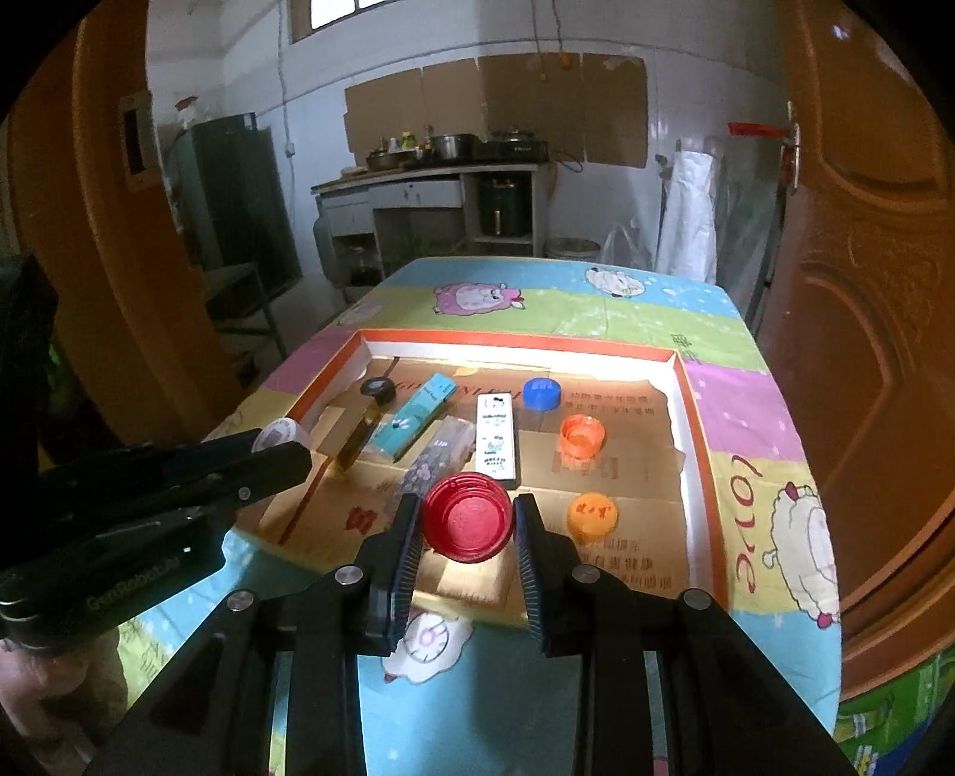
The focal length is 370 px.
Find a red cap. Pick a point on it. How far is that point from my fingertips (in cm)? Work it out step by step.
Where the fingertips would meet: at (473, 510), depth: about 12.9 cm
Red cap: at (465, 513), depth: about 12.2 cm
Forward = object depth - fingertip depth = 12.2 - 12.9 = -0.7 cm
Right of the fingertips: about -0.3 cm
Down from the fingertips: about -0.1 cm
Total distance = sqrt(forward^2 + right^2 + down^2) = sqrt((-0.7)^2 + (-0.3)^2 + (-0.1)^2) = 0.8 cm
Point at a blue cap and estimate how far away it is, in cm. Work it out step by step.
Pixel: (542, 391)
Opposite edges: (523, 394), (560, 394)
Apparent span = 560 - 523 = 37 px
Physical span: about 2.9 cm
Distance from the camera = focal length * physical span / apparent span = 370 * 2.9 / 37 = 29.0 cm
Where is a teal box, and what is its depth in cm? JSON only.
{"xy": [393, 440], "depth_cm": 25.2}
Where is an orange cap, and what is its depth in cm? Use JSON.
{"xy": [591, 513], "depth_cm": 19.6}
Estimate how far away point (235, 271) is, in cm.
128.7
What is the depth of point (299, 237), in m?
2.460
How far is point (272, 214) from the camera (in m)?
2.235
